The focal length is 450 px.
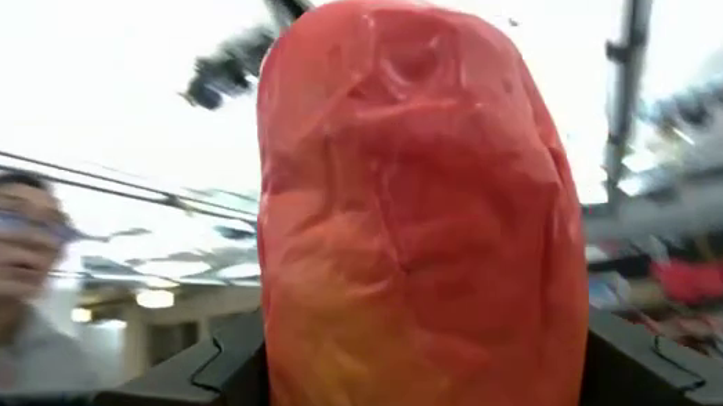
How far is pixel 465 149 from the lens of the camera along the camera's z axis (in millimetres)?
66

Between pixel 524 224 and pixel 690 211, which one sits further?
pixel 690 211

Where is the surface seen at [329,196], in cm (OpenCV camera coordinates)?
(-0.5, -0.1, 6.9)

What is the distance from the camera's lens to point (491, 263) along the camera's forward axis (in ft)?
0.213

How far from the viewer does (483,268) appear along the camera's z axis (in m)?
0.065

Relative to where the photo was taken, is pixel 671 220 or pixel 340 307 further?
pixel 671 220

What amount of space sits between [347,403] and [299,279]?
0.065 ft

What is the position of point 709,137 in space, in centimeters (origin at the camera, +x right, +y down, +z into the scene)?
(276.5, -52.1, 347.2)

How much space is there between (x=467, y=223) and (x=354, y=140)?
21 millimetres

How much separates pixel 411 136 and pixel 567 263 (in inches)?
1.23

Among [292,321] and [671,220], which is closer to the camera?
[292,321]

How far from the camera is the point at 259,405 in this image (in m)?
0.069

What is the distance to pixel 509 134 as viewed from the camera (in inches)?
2.68

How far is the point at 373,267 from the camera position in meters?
0.065

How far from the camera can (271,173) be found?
0.248 feet

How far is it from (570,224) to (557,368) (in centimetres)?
2.2

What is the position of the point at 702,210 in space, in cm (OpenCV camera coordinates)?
(278.7, 6.2, 354.9)

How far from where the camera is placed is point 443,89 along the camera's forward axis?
2.74 inches

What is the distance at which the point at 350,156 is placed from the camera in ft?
0.224
